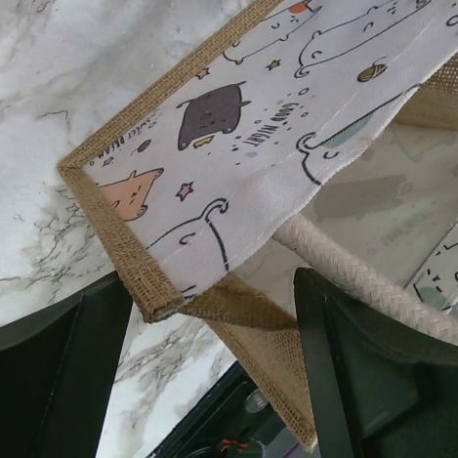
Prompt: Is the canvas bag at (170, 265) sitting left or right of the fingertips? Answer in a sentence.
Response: With respect to the fingers, the canvas bag at (170, 265) is located on the left.

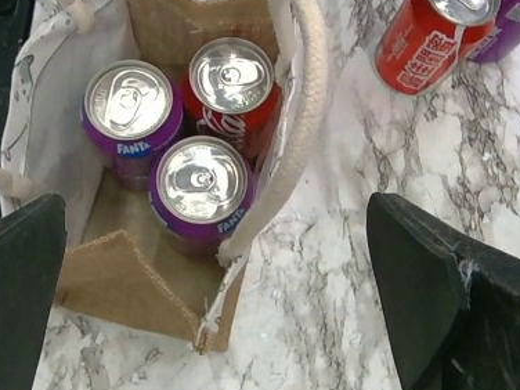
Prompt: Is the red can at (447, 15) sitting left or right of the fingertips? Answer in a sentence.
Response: With respect to the fingers, the red can at (447, 15) is located on the right.

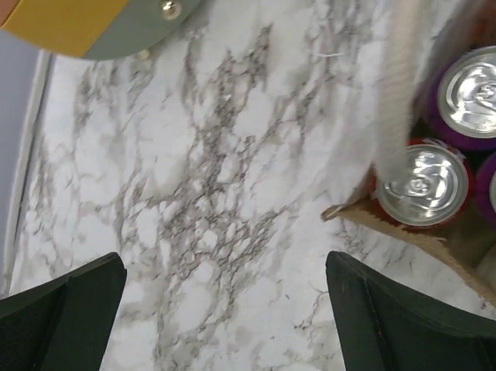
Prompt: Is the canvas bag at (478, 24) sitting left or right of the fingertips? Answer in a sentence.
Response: With respect to the fingers, the canvas bag at (478, 24) is located on the right.

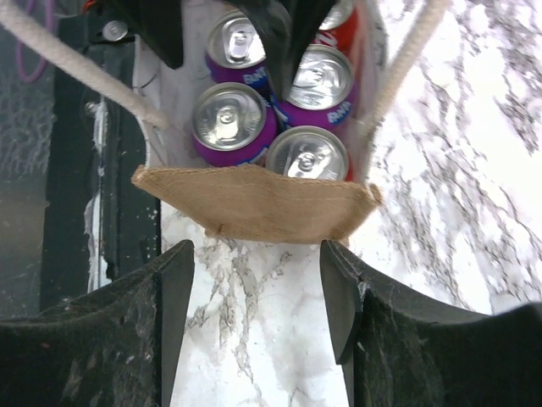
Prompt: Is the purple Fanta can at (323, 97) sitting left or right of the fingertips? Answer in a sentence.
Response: With respect to the fingers, the purple Fanta can at (323, 97) is located on the right.

